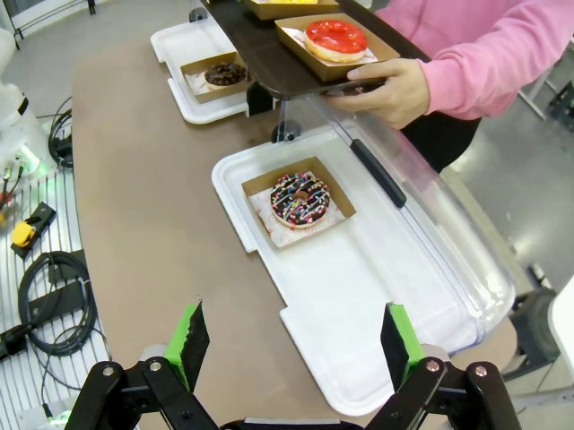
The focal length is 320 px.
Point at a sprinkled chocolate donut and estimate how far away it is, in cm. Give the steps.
Pixel: (300, 196)
Edge pixels: (271, 200), (329, 200)
Size in pixels = 329 - 271 = 58 px
Physical size ~ 9.1 cm
Depth = focal length * physical size / size in pixels = 320 * 9.1 / 58 = 50.2 cm
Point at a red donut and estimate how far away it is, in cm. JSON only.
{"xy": [335, 40], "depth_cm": 39.2}
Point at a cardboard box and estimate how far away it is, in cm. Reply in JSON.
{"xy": [332, 72], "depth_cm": 38.6}
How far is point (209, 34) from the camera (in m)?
0.798
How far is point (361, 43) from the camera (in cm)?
39.7
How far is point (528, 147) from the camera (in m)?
2.040
